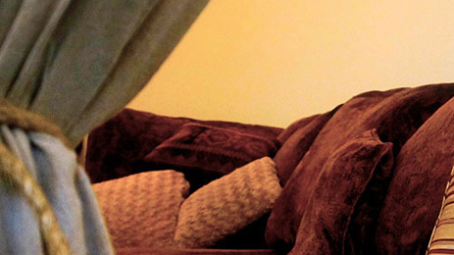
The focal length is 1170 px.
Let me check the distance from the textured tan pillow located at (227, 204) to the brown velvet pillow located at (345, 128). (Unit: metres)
0.484 metres.
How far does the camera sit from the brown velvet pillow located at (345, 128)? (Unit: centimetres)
301.8 centimetres.
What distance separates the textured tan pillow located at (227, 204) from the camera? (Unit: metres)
3.320 metres.
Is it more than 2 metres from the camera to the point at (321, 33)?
Yes.
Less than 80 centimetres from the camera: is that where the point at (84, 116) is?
No.
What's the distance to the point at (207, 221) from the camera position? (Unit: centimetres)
331.7 centimetres.
